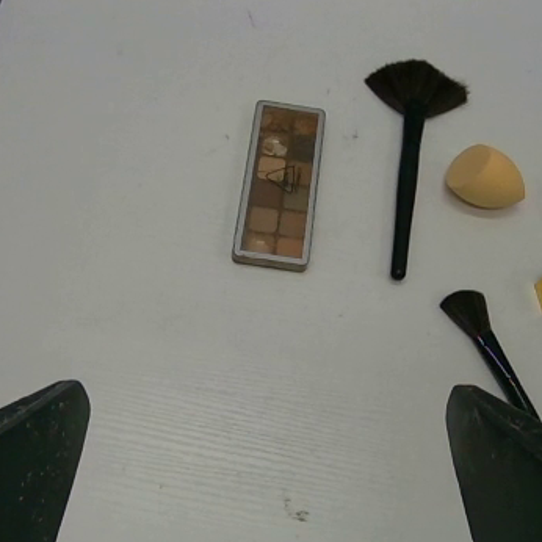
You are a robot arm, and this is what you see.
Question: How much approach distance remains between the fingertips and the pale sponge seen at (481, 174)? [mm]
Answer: ~261 mm

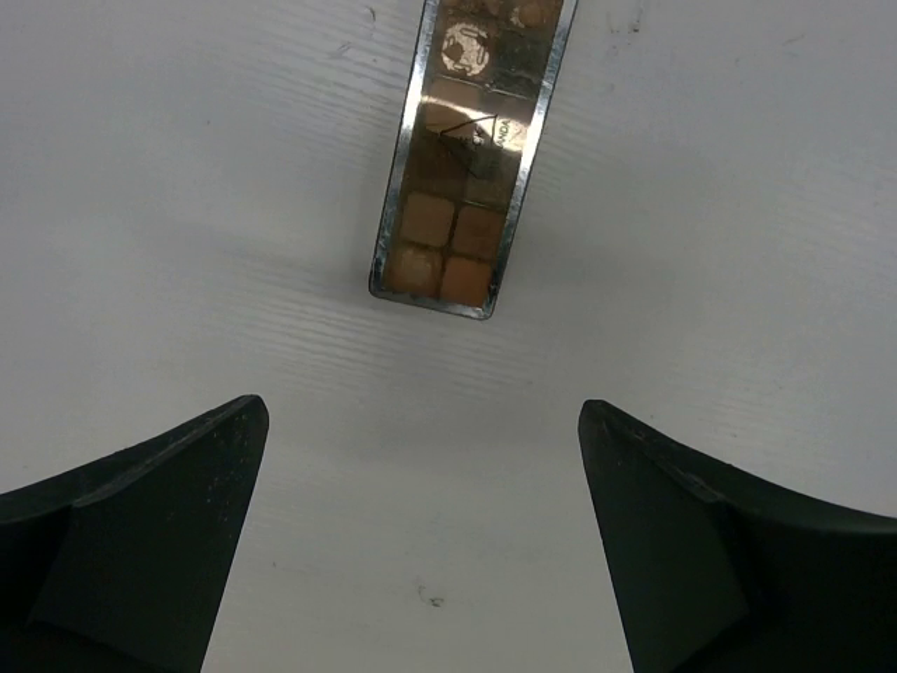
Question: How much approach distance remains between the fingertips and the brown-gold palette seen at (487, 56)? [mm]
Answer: ~118 mm

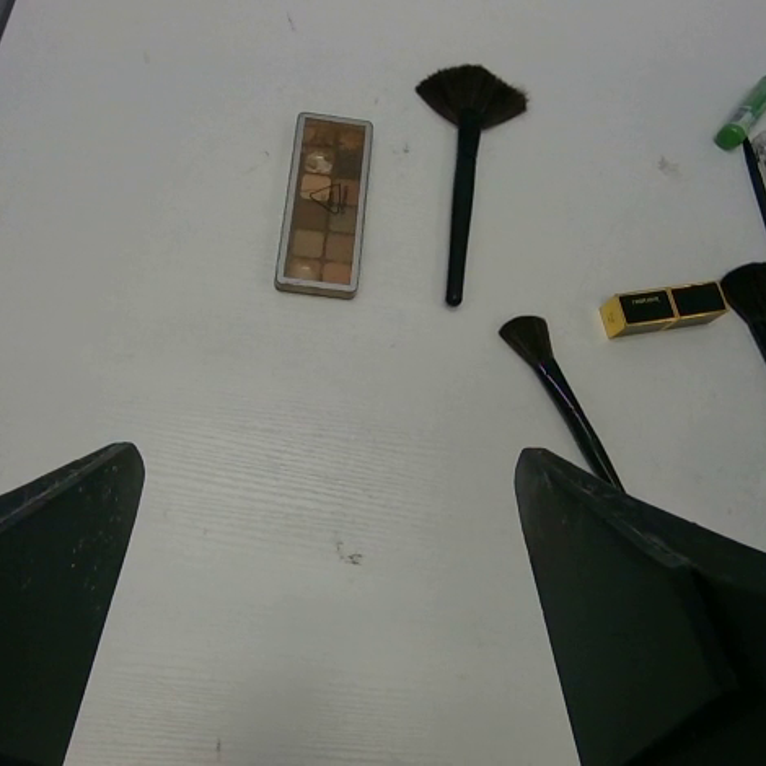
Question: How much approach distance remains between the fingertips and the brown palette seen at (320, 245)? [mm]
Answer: ~242 mm

